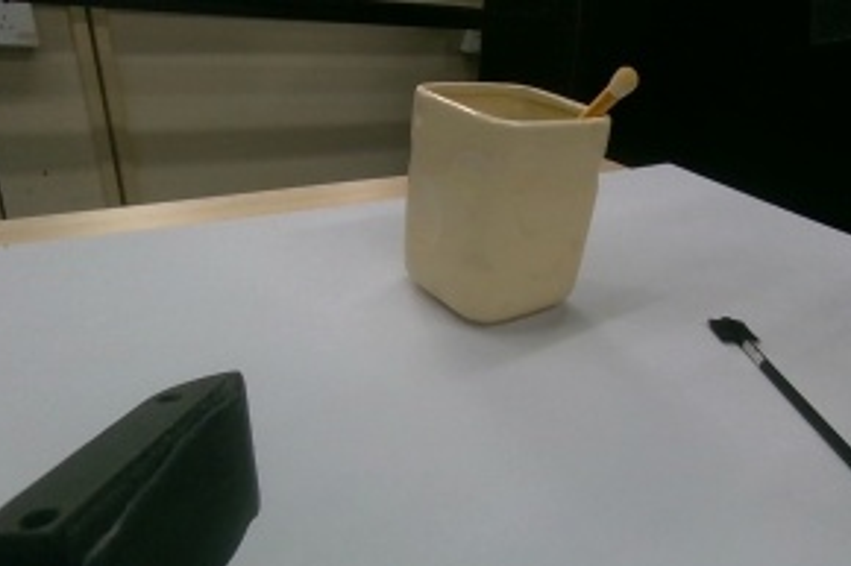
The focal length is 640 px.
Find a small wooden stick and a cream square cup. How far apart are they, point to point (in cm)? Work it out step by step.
Small wooden stick: pixel (623, 80), depth: about 31.5 cm
Cream square cup: pixel (509, 153), depth: about 29.1 cm
Gap across the image: about 7.3 cm
Depth gap = 31.5 - 29.1 = 2.4 cm
Total distance = sqrt(gap across the image^2 + depth gap^2) = sqrt(7.3^2 + 2.4^2) = 7.7 cm
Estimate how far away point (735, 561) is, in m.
0.232
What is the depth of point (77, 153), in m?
1.272
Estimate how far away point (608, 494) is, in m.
0.252
